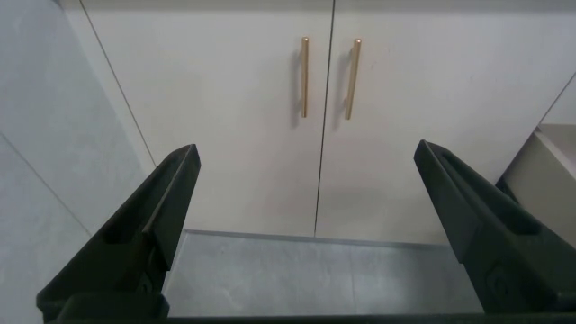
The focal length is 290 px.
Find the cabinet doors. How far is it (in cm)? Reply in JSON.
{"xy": [406, 135], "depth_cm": 56.1}
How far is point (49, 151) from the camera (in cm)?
45.1
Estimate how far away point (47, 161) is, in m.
0.45
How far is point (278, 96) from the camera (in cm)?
52.8
